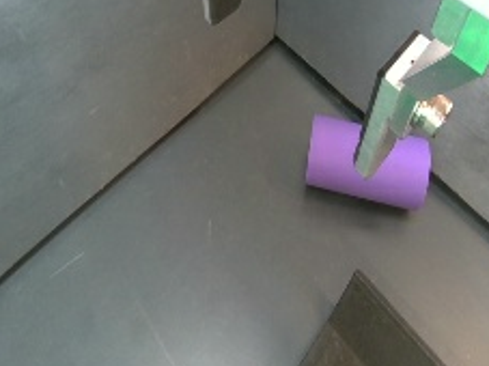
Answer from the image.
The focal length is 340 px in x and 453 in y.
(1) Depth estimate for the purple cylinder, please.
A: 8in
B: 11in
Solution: B
